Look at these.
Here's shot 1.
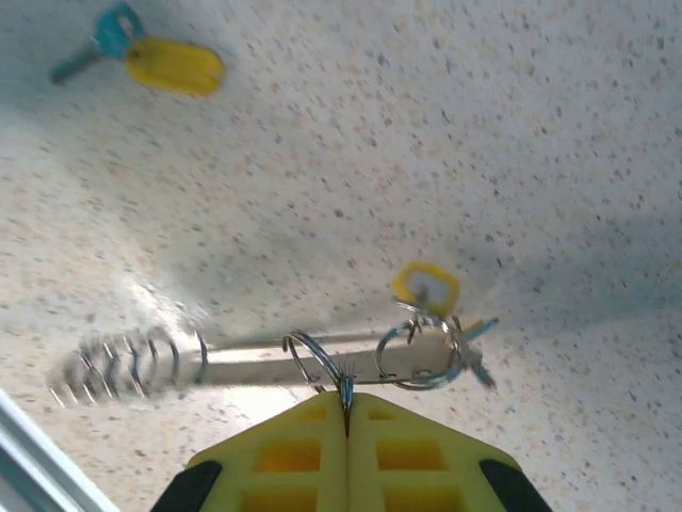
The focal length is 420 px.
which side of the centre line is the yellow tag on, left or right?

left

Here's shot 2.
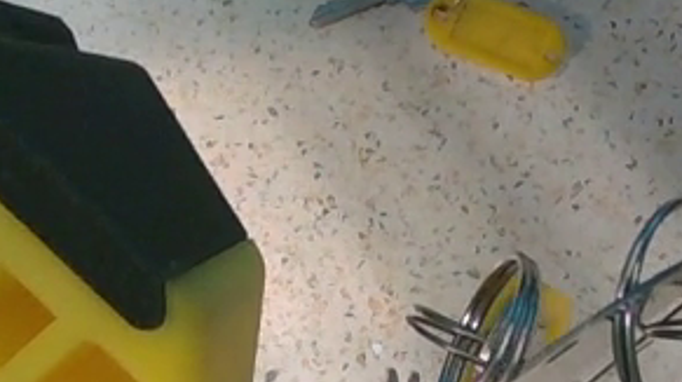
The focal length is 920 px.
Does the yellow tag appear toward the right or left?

right

